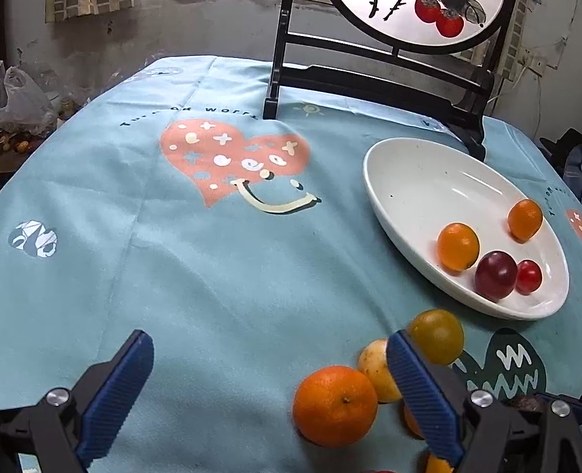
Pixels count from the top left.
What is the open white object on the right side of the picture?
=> A white bowl
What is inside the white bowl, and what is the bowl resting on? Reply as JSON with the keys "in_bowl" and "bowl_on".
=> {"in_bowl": "small round orange and dark red fruits", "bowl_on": "blue tablecloth"}
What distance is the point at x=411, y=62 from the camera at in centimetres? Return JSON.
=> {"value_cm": 40.6}
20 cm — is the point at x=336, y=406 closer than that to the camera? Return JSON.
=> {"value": true}
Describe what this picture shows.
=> A robot gripper's two fingers reach over a table with a blue patterned cloth, where round fruits lie near the front and a white bowl holding more fruit sits on the right.
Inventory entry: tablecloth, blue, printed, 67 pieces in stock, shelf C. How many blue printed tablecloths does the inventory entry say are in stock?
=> 67 pieces
